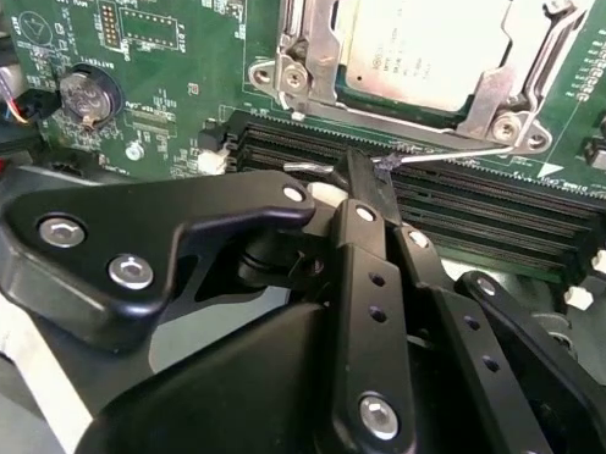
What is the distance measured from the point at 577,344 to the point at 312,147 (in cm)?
12.6

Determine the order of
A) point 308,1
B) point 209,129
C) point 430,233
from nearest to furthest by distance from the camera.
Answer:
point 308,1
point 209,129
point 430,233

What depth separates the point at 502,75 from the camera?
0.138 meters

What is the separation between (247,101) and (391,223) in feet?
0.253

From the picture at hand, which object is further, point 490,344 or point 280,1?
point 280,1

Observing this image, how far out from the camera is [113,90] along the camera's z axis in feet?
0.592

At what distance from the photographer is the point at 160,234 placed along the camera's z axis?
0.274 feet

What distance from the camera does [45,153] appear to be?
20.9cm

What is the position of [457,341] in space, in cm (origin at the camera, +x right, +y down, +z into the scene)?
(2.8, 2.1, 8.6)

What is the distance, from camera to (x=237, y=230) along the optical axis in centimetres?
10.0

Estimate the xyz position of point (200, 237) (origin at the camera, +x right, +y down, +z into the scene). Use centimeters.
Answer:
(-1.9, 0.2, 9.2)

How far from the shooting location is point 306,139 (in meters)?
0.173

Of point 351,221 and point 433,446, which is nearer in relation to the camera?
point 433,446

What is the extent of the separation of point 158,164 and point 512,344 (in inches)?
6.11

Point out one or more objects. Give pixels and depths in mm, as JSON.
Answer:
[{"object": "thin locking lever", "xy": [452, 156], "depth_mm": 166}, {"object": "closed cpu cover", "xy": [306, 12], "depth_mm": 140}]

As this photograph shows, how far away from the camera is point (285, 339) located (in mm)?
79

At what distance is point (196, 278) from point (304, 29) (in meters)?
0.085

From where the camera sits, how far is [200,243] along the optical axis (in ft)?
0.308
